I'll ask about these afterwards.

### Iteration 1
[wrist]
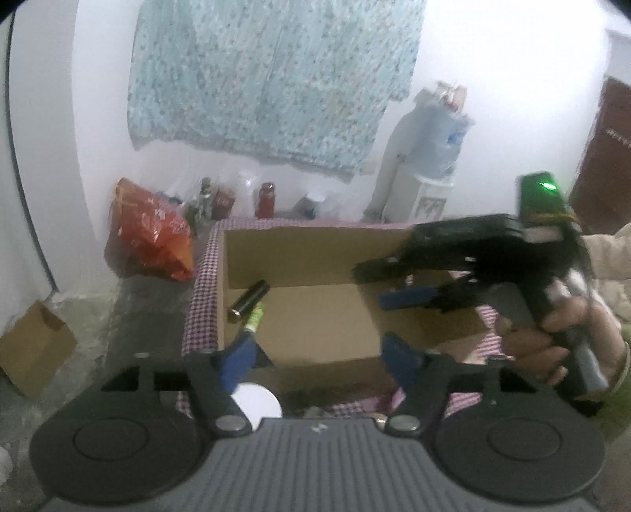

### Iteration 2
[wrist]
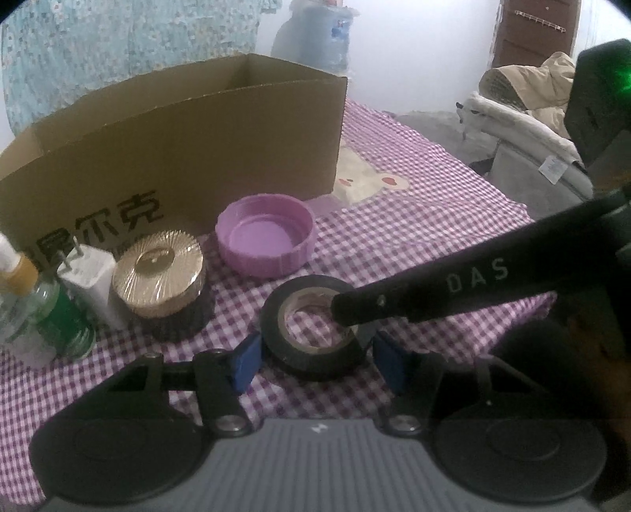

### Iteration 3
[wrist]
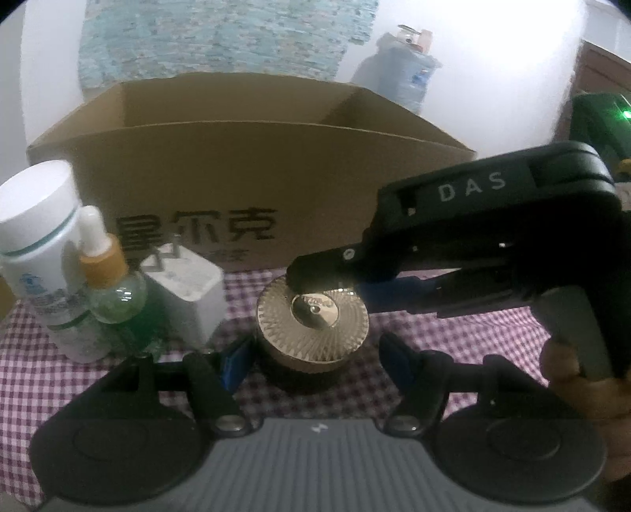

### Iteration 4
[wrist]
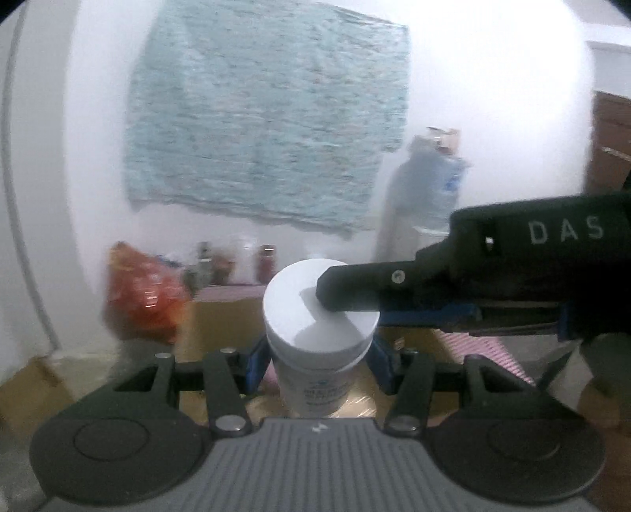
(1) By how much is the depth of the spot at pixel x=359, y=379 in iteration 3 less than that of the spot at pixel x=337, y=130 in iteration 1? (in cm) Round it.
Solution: 118 cm
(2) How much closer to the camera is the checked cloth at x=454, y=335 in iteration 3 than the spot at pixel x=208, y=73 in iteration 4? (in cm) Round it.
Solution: 85 cm
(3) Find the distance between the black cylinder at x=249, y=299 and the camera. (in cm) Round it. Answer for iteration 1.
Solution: approx. 42 cm
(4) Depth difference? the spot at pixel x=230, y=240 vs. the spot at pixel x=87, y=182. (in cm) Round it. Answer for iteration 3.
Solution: approx. 7 cm
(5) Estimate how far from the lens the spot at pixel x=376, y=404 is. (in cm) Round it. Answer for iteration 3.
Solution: approx. 17 cm
